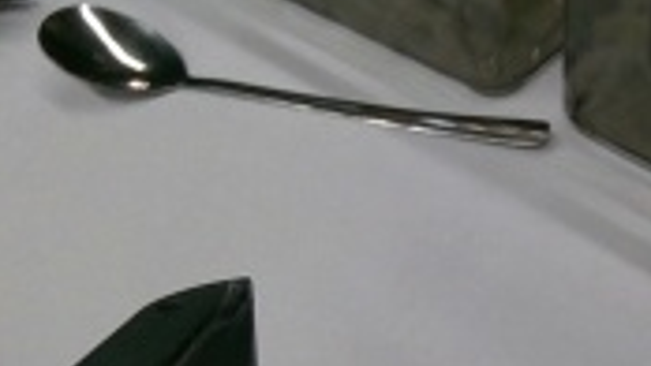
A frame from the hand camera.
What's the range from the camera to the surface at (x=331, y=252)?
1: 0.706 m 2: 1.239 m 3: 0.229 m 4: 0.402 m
3
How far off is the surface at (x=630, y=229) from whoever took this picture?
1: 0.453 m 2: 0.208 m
2
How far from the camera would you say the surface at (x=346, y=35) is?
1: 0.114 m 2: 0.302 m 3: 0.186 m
2
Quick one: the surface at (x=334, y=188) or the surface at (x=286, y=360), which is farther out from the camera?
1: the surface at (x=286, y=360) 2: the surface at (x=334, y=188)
2
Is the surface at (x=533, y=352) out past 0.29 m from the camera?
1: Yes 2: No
2
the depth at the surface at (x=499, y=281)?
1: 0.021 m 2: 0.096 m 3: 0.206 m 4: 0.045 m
3
